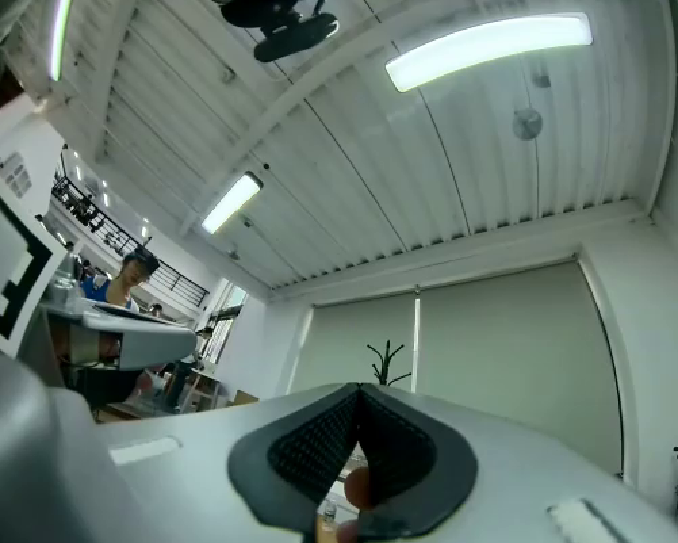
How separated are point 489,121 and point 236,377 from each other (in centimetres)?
459.5

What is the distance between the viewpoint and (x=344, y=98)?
1.183m

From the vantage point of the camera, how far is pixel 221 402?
282.5cm

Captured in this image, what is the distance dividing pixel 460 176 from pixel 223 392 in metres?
4.612

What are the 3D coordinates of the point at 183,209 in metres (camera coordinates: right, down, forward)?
(-2.174, -0.875, 2.455)

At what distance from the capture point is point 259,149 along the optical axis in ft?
5.388

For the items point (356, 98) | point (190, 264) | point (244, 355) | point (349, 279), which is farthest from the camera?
point (190, 264)

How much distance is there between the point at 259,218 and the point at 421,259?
1.940m

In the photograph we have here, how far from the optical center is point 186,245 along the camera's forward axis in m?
2.899

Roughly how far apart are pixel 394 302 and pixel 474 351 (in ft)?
3.460

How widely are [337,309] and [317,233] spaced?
1139 millimetres

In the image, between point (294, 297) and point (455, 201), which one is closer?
point (455, 201)

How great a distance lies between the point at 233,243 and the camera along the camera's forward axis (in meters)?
2.667

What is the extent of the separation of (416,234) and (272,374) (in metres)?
2.618

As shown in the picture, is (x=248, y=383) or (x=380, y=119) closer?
(x=380, y=119)

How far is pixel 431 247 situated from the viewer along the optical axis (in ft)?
6.875

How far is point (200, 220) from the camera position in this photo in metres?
2.550

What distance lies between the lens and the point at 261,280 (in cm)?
369.0

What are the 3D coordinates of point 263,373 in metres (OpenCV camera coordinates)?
(-1.157, 1.503, 2.783)

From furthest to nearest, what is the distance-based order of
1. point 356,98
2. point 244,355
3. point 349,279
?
point 244,355 → point 349,279 → point 356,98

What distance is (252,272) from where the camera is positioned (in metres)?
3.523

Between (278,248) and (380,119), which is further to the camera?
(278,248)

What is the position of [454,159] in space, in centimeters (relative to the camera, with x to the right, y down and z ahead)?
(86.3, -87.7, 131.6)
